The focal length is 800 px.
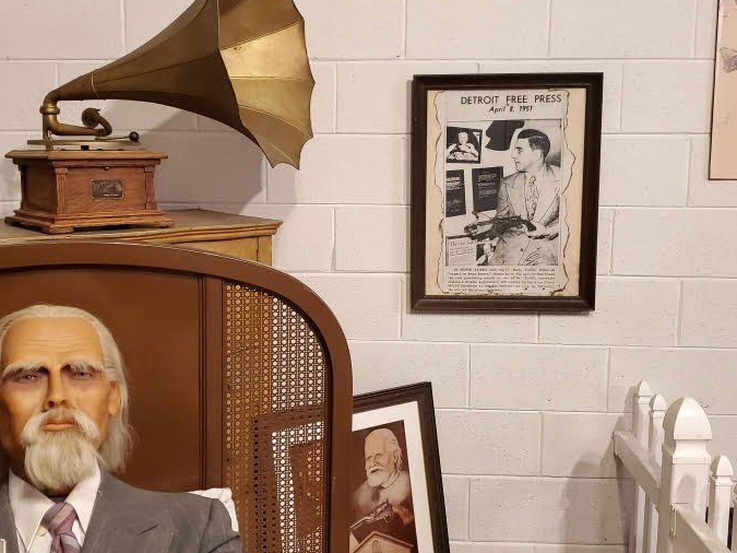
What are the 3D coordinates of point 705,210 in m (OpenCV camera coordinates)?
(0.81, -0.16, 1.92)

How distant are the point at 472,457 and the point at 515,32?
105cm

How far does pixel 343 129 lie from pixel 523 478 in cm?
98

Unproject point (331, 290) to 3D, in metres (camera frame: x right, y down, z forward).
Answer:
(-0.09, 0.03, 1.98)

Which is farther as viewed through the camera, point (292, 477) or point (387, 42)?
point (387, 42)

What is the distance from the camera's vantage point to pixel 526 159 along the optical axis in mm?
1915

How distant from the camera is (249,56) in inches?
61.3

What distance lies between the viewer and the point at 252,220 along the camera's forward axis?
1698 mm

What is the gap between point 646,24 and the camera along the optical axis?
73.5 inches

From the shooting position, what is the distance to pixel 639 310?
197 centimetres

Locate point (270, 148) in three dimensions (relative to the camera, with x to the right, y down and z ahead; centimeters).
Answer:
(-20, -26, 159)

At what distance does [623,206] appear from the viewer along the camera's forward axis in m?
1.93

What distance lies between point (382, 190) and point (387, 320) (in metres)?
0.32

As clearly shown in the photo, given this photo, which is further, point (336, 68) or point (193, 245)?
point (336, 68)

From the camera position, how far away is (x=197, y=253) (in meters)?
1.29

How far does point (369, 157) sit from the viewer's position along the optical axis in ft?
6.34

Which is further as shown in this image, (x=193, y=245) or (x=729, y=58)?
(x=729, y=58)

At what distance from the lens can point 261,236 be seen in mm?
1633

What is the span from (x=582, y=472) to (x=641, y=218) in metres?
0.65

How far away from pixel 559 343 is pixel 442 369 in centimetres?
30

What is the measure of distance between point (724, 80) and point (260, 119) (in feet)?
3.59
